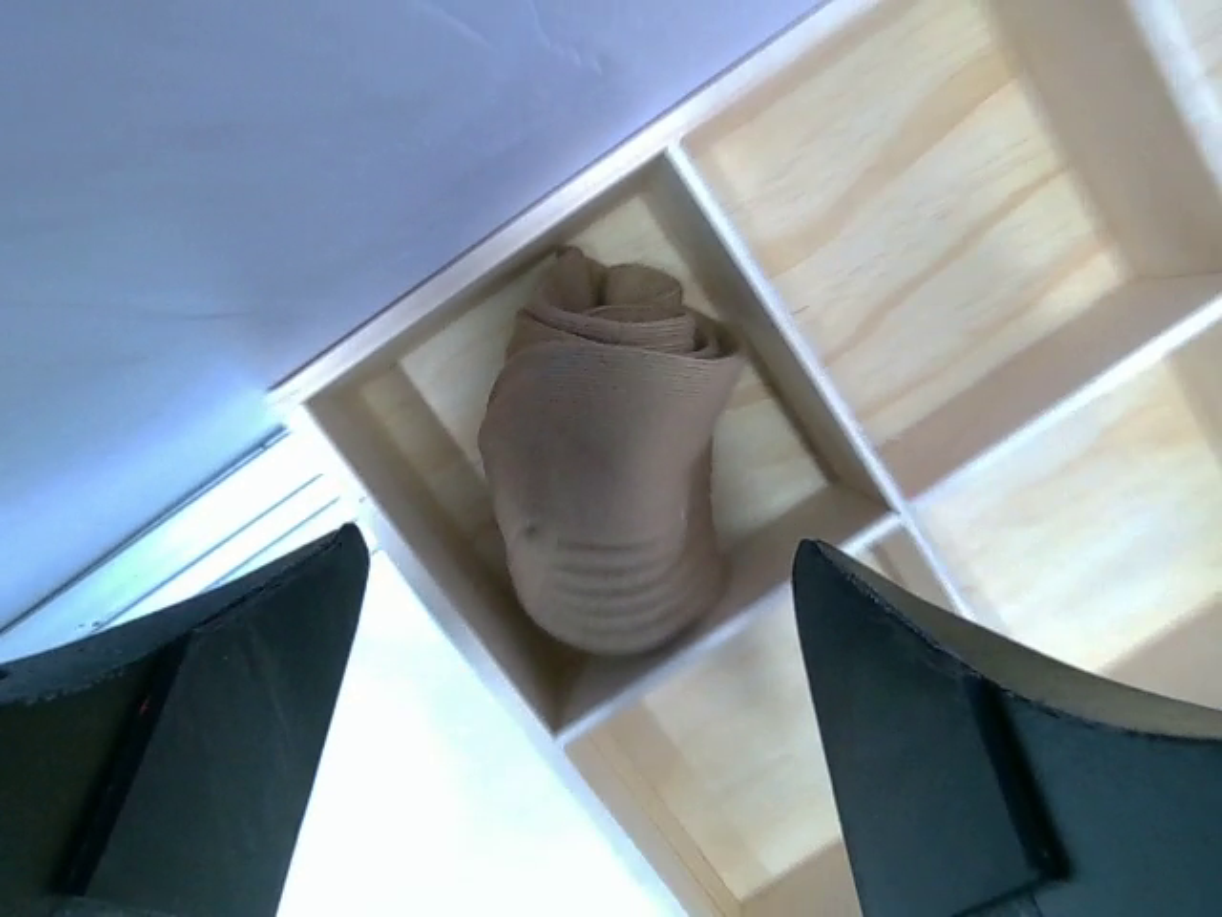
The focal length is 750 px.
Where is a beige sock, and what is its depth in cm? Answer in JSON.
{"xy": [613, 386], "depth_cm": 17.1}
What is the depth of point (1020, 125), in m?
0.219
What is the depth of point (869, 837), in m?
0.106
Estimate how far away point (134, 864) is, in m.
0.079
